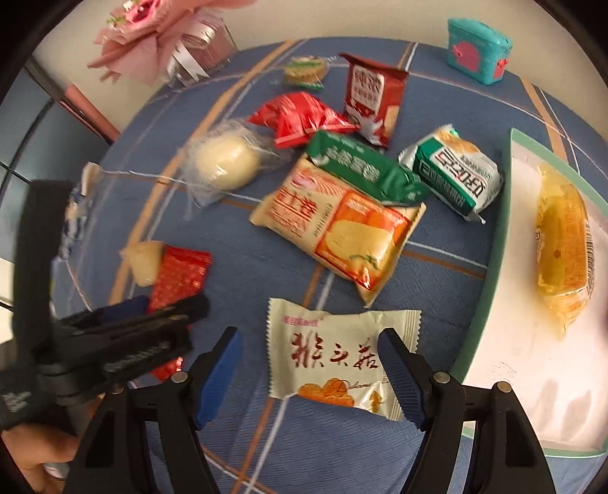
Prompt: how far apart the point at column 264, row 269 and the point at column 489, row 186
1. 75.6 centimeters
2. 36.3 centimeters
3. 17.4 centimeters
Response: 3.

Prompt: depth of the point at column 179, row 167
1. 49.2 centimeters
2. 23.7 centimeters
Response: 2.

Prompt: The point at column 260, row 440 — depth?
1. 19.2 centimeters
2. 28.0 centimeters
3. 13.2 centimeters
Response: 3.

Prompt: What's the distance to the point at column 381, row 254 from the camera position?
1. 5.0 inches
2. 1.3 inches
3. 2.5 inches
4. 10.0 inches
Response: 1.

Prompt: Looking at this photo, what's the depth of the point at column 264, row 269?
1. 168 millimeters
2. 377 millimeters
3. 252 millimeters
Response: 1.

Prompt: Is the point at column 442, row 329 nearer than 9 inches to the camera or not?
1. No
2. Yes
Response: 2.

